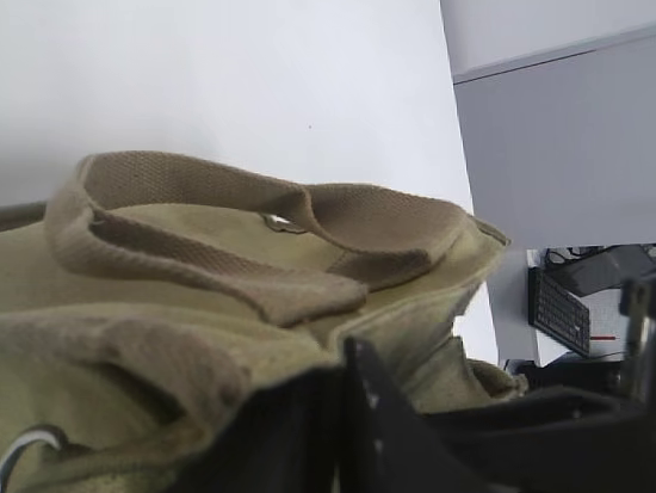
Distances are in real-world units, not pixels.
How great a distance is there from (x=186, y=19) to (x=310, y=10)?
0.385 feet

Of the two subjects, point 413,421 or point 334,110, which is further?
point 334,110

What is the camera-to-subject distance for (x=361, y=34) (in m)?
0.453

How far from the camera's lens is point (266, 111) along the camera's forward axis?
36.2 centimetres

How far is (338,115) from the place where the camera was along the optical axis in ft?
1.403

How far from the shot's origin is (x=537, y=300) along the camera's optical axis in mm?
1439

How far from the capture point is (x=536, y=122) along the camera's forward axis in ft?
3.735

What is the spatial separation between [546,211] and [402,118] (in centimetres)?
81.6

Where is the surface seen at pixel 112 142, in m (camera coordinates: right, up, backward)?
(-0.103, 0.050, -0.278)

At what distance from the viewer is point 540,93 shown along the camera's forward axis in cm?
110.9

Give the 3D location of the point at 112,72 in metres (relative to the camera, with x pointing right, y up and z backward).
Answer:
(-0.103, 0.083, -0.276)

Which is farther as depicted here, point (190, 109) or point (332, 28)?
point (332, 28)

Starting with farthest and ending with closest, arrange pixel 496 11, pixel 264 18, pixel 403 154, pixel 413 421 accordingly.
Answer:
1. pixel 496 11
2. pixel 403 154
3. pixel 264 18
4. pixel 413 421

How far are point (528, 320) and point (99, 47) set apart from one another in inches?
52.90

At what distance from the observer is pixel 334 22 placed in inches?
16.64

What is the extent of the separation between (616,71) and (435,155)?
66.2cm

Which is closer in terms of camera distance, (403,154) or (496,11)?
(403,154)

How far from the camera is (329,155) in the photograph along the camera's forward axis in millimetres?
419

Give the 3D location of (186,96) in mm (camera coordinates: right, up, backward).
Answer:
(-76, 81, -312)

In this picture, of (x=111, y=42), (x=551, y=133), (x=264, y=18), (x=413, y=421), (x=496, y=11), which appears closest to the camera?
(x=413, y=421)

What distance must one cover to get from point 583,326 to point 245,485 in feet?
5.814

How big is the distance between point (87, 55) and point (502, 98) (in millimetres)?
1009

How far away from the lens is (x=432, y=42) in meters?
0.544
